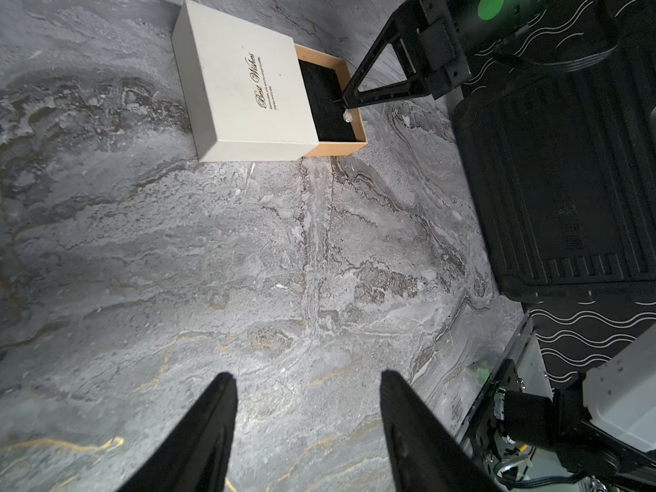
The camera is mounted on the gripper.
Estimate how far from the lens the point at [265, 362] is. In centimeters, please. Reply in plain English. The z-distance from the camera to the point at [265, 362] is 20.8 cm.
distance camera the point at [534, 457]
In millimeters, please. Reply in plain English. The depth of the point at [534, 457] is 419 mm.
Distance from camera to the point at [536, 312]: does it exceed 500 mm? yes
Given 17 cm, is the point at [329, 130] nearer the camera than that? no
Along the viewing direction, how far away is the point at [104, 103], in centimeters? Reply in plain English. Looking through the camera, the point at [104, 103] is about 15.7 cm away.
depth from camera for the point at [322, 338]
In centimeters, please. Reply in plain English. The point at [322, 338] is at a depth of 24.9 cm.
